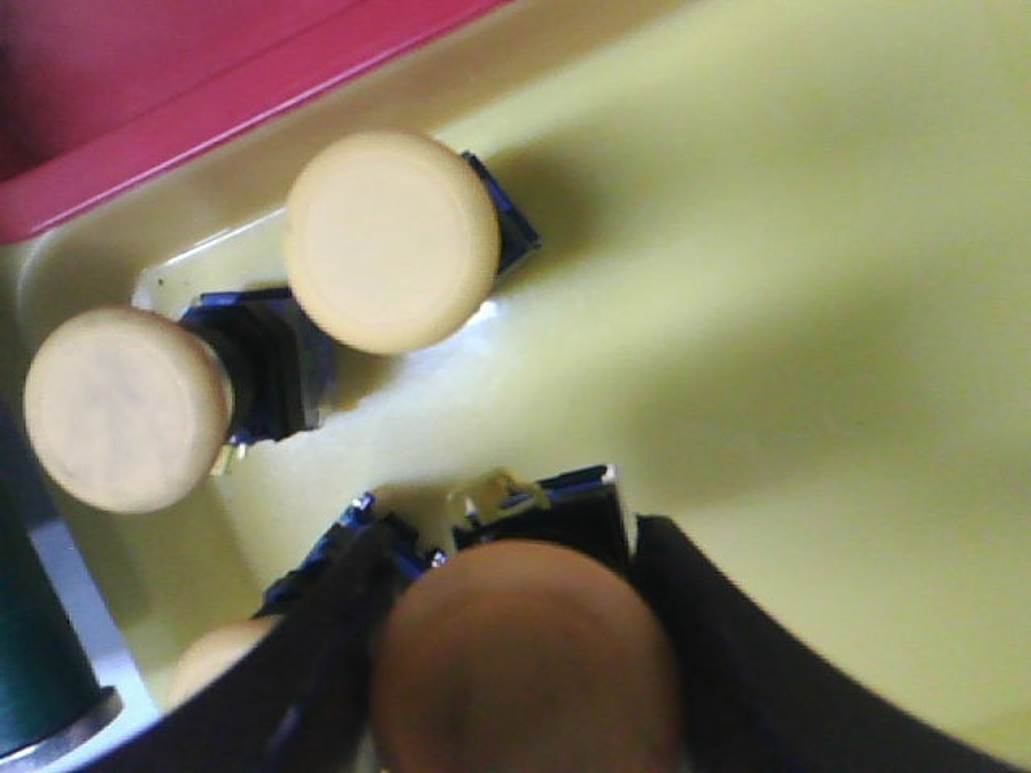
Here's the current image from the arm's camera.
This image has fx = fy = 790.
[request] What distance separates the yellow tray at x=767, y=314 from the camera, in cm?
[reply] Somewhere near 20.9 cm.
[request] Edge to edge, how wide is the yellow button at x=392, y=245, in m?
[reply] Looks like 0.038 m.
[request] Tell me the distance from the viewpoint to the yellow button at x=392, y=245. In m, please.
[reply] Its depth is about 0.137 m.
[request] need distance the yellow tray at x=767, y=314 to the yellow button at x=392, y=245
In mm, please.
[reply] That's roughly 114 mm.
